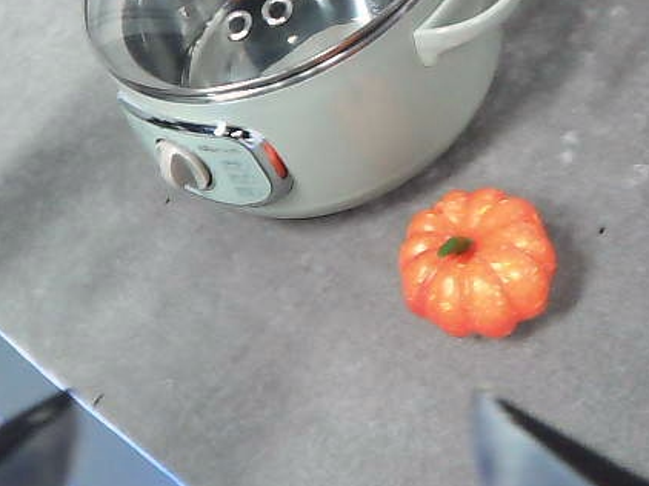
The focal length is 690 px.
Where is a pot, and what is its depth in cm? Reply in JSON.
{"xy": [320, 89], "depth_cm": 35.4}
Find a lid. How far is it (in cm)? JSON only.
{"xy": [194, 14], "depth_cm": 51.3}
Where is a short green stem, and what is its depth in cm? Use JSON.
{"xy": [457, 245], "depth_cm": 36.1}
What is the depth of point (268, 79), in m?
0.346
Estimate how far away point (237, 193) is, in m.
0.421
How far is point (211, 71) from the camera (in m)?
0.516
